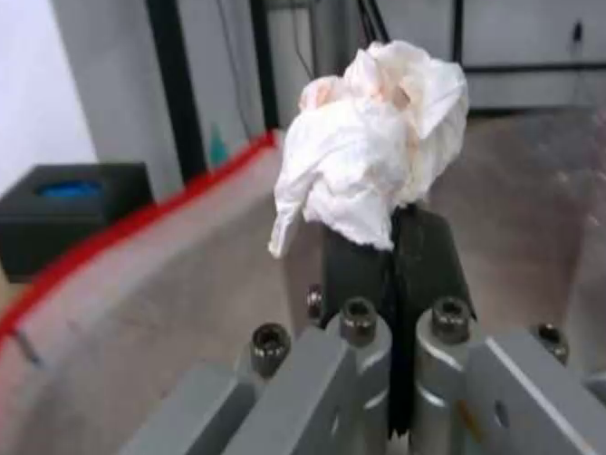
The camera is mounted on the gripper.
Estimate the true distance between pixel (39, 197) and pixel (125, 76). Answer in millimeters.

218

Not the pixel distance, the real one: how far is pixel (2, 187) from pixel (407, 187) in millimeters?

901

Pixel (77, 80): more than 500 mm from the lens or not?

Yes

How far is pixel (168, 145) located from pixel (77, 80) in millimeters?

259

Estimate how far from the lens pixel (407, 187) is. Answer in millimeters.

124

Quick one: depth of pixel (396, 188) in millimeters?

121

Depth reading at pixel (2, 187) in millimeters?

827

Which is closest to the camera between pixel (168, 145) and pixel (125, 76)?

pixel (125, 76)

